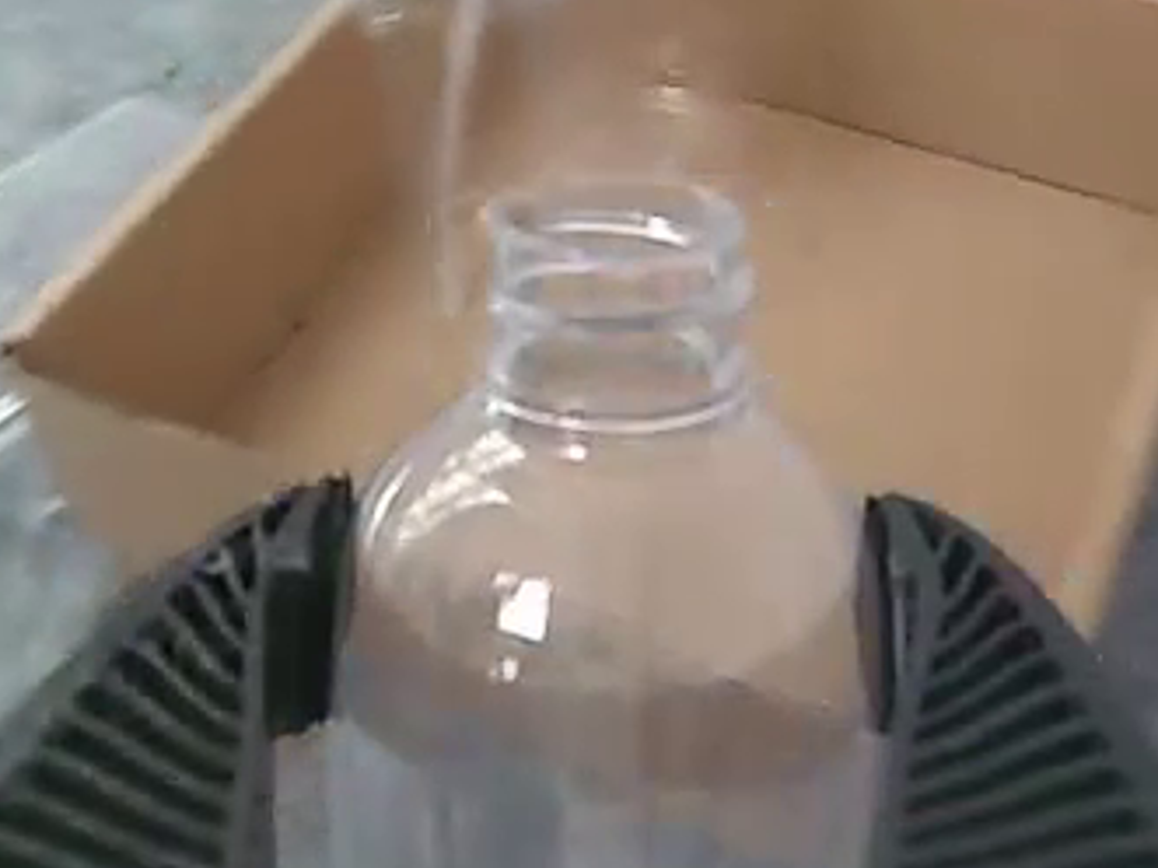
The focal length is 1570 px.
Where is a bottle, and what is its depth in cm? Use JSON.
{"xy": [603, 733], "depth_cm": 10.9}
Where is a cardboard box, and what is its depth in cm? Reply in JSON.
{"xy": [984, 145], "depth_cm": 31.7}
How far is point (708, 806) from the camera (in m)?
0.111
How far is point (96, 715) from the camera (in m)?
0.095
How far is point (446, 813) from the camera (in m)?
0.114
